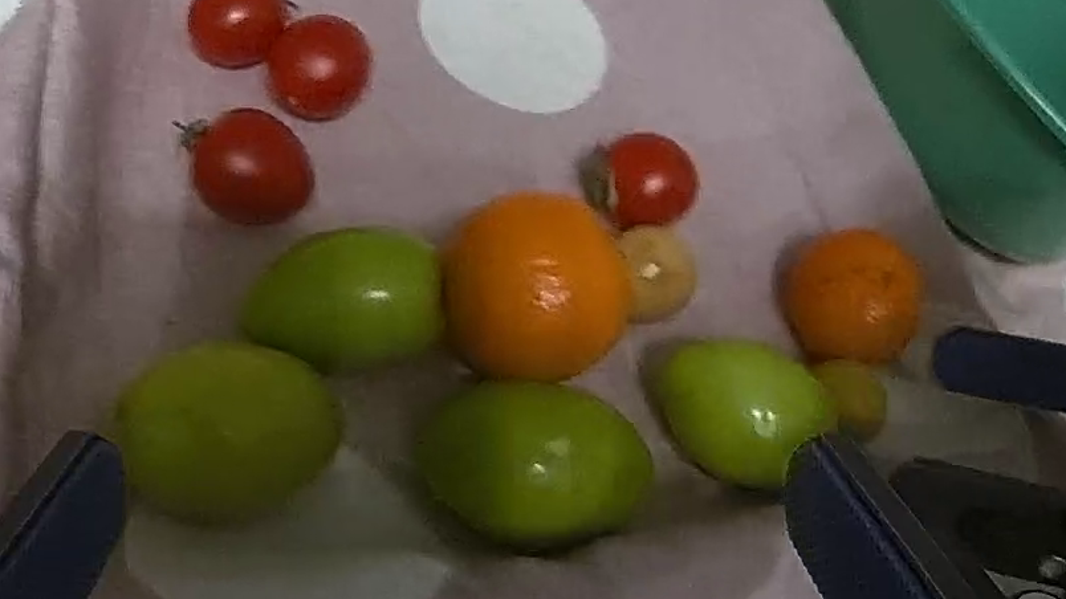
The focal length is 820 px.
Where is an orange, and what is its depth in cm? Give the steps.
Location: (533, 277)
Opposite edges: (443, 286), (630, 286)
Span in pixels = 630 − 443 = 187 px
True span ≈ 4.3 cm
Distance from the camera = focal length × true span ÷ span in pixels = 820 × 4.3 ÷ 187 = 18.9 cm
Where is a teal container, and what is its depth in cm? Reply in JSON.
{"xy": [1028, 121], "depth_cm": 23.1}
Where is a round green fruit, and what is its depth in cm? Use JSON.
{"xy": [224, 426], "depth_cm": 14.2}
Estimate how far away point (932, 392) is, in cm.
21.7
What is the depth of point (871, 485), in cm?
8.8
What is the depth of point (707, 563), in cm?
15.4
